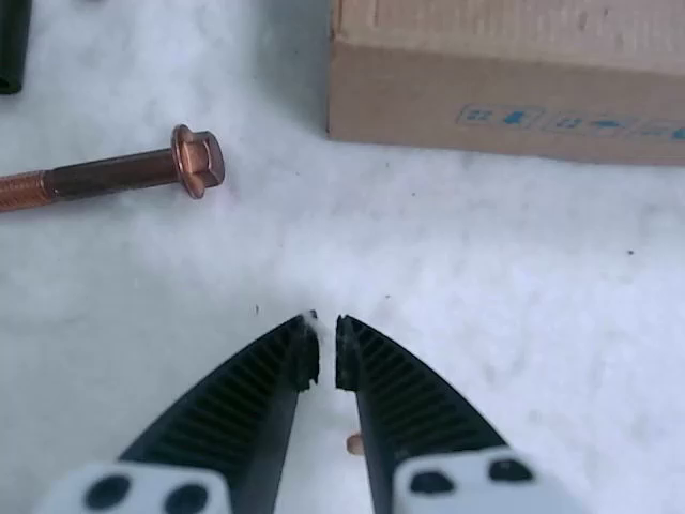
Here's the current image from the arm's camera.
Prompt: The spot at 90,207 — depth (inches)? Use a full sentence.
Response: Measured from the camera, the spot at 90,207 is 6 inches away.

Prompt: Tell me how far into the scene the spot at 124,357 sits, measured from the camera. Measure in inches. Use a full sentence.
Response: The distance between the lens and the spot at 124,357 is 6 inches.

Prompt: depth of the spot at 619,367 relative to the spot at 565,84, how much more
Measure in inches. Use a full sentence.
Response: The depth gap between the spot at 565,84 and the farther spot at 619,367 is 2 inches.

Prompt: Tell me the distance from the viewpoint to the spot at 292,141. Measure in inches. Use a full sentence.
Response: The camera is separated from the spot at 292,141 by 6 inches.

